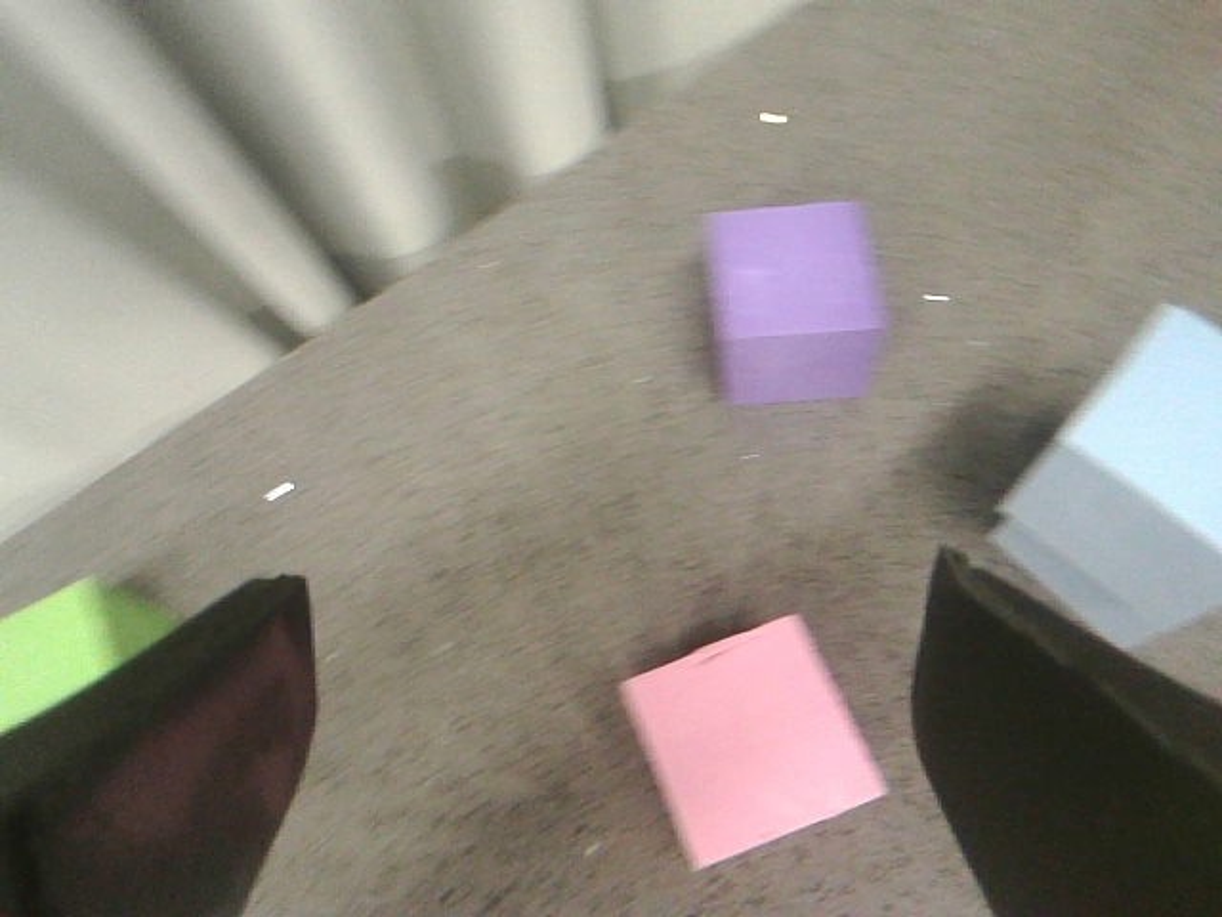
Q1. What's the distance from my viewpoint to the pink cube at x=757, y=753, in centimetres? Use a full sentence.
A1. The pink cube at x=757, y=753 appears at a camera distance of 28.9 cm.

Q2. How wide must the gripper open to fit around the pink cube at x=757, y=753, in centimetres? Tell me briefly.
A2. The width of the pink cube at x=757, y=753 is 6.3 cm.

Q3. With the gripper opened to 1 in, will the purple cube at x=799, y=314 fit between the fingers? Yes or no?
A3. no

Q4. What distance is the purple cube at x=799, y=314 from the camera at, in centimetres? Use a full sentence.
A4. Along the camera's viewing axis, the purple cube at x=799, y=314 is 35.4 cm out.

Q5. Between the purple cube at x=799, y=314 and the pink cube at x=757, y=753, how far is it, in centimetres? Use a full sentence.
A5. As the crow flies, the pink cube at x=757, y=753 to the purple cube at x=799, y=314 is 15.9 cm.

